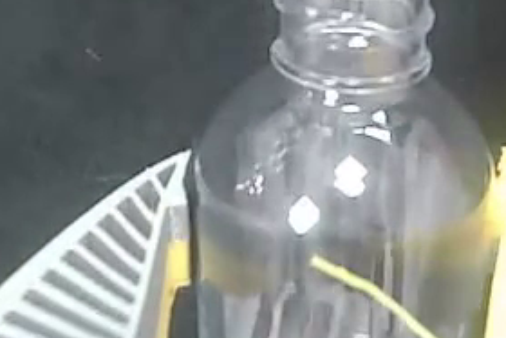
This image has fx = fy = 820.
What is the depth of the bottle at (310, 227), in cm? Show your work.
Real size ≈ 4.1 cm
Edges: (196, 227), (492, 227)
Size in the image = 492 - 196 = 296 px
Depth = focal length · real size / size in the image = 820 · 4.1 / 296 = 11.4 cm
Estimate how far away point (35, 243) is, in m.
0.179
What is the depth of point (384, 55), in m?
0.113
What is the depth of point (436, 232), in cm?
10.9
